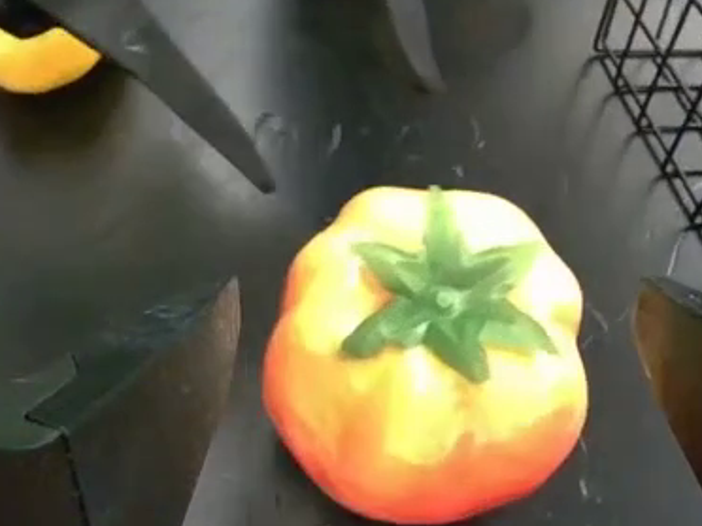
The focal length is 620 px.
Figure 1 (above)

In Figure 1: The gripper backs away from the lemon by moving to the right.
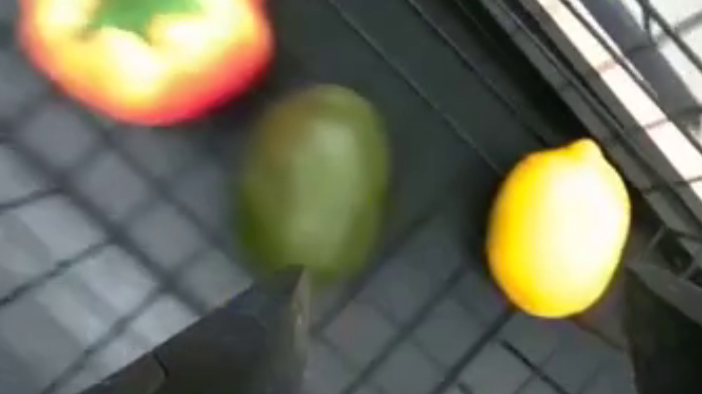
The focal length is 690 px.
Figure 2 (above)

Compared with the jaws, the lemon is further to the right in the image.
